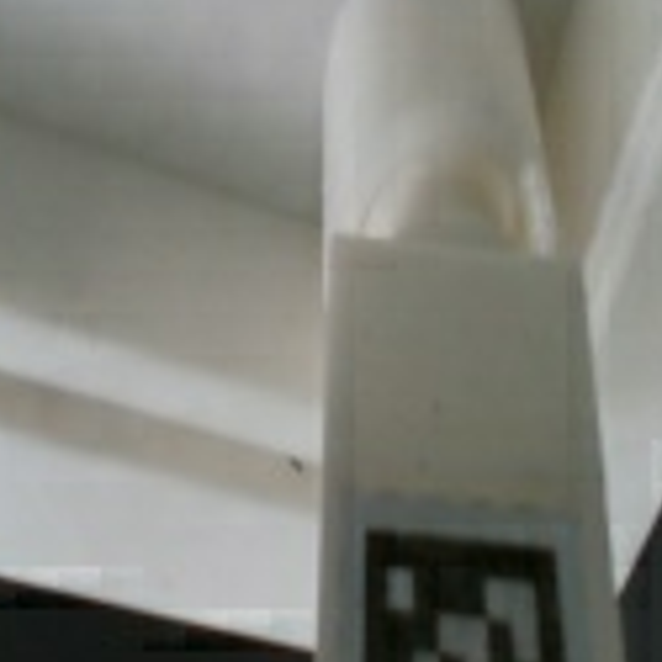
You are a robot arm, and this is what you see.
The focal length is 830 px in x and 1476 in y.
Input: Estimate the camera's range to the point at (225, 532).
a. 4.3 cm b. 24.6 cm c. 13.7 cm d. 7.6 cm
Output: c
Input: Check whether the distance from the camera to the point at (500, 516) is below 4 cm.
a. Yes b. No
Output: b
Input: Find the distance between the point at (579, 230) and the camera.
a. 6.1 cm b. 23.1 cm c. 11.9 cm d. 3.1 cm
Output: c
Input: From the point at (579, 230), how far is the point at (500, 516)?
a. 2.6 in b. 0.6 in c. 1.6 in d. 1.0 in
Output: c
